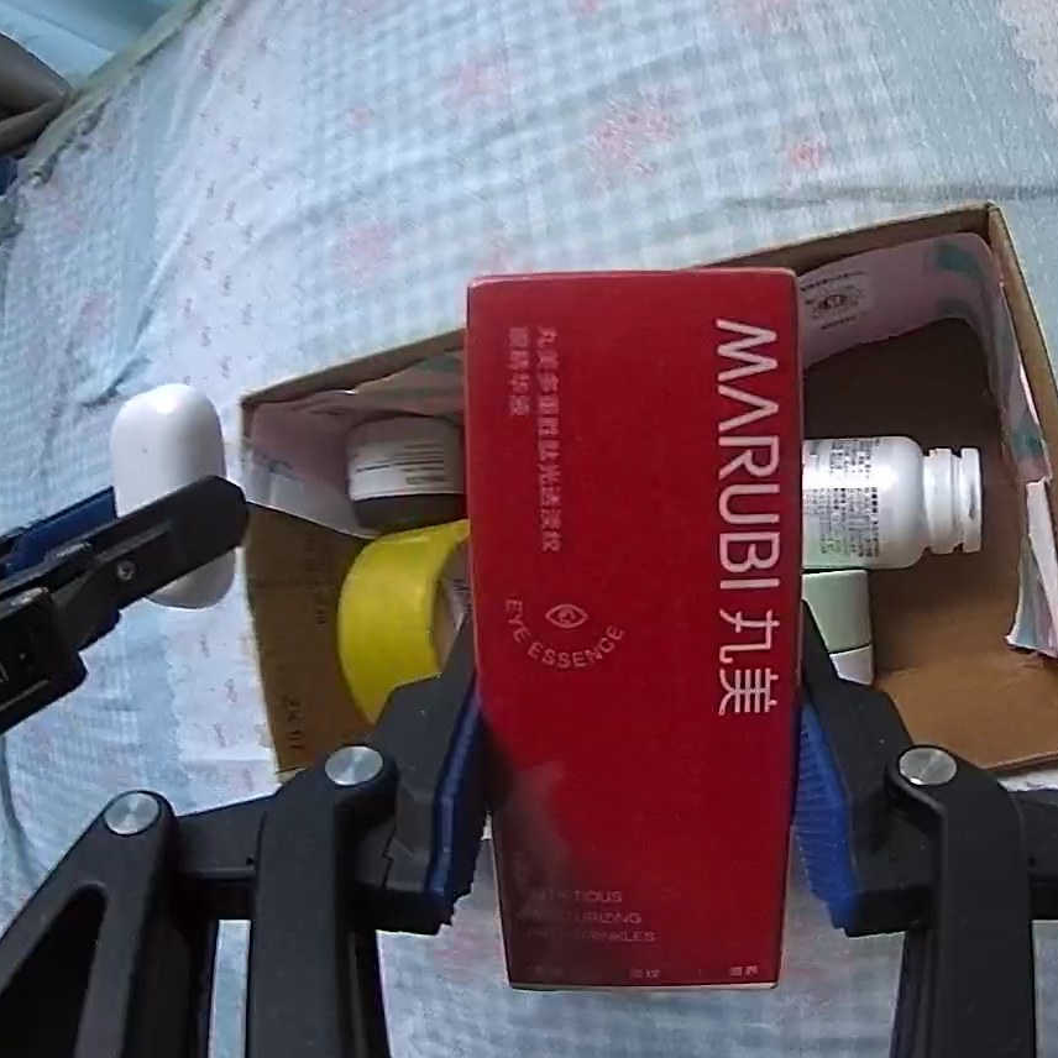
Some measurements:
<question>How far would I have to move to get from the yellow tape roll at (x=394, y=608) to the red carton at (x=634, y=407) in a straight line? Answer in mm.</question>
<answer>212 millimeters.</answer>
<question>How broad is the red carton? Answer in mm.</question>
<answer>41 millimeters.</answer>
<question>Which of the yellow tape roll and the red carton is the camera farther from?</question>
<answer>The yellow tape roll.</answer>
